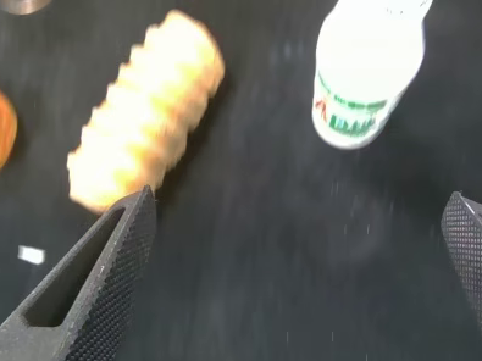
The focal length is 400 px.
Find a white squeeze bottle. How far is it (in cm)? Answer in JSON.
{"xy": [371, 38], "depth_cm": 17.2}
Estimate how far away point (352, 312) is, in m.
0.27
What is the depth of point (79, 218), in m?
0.29
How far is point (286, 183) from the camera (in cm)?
28.0
